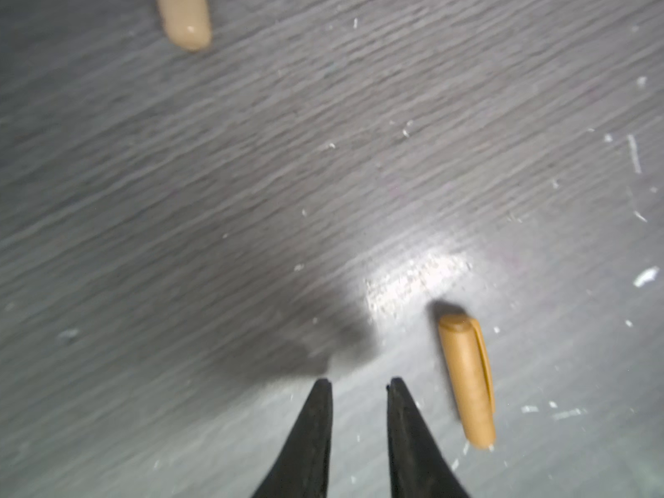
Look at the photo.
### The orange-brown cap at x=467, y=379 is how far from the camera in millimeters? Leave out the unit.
104

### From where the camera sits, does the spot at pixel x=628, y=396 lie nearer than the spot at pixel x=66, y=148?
no

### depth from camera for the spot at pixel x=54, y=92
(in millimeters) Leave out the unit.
74

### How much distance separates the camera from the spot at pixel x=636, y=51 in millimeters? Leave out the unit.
88

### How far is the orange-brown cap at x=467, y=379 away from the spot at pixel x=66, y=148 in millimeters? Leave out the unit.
142

